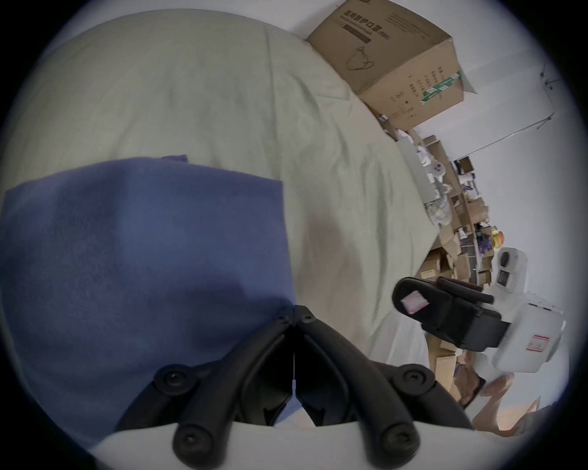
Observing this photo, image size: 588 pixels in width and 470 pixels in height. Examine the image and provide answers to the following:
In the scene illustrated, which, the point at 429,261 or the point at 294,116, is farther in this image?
the point at 429,261

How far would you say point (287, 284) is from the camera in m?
0.14

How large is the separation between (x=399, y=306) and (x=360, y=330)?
0.226ft

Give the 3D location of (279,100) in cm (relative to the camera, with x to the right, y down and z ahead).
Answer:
(-2.1, -19.4, 20.1)

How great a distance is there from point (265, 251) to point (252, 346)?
0.08 metres

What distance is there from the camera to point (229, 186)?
129mm

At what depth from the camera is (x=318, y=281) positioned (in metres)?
0.17

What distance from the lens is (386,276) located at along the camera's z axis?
241 mm

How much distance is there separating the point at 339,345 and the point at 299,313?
1.40 inches

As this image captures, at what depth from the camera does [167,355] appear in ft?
0.26

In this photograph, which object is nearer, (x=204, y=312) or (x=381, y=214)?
(x=204, y=312)

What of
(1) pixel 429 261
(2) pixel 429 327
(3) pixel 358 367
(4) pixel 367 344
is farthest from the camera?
(1) pixel 429 261

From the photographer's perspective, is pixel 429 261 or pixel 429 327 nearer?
pixel 429 327

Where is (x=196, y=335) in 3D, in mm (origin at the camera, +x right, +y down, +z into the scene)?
(-69, 70, 98)

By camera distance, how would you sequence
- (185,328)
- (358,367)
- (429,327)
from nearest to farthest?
1. (358,367)
2. (185,328)
3. (429,327)

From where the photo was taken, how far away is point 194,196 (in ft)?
0.37

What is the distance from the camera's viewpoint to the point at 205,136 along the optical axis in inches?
5.03

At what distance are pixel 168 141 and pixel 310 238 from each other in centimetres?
15.8

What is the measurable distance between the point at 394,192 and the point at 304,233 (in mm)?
304

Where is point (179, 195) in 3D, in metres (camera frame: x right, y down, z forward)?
(-0.082, -0.029, 0.106)

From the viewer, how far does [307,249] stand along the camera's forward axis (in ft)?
0.54

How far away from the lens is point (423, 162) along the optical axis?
1.743 ft

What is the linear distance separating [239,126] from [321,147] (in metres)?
0.12
